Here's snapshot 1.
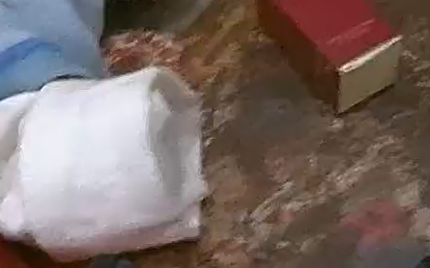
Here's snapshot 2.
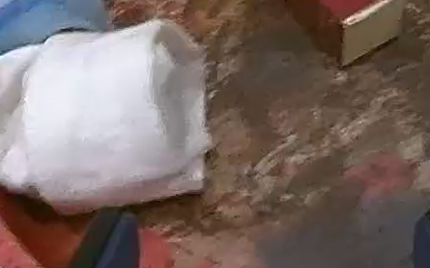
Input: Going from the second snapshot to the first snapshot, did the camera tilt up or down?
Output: up
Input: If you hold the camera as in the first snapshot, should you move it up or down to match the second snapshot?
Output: down
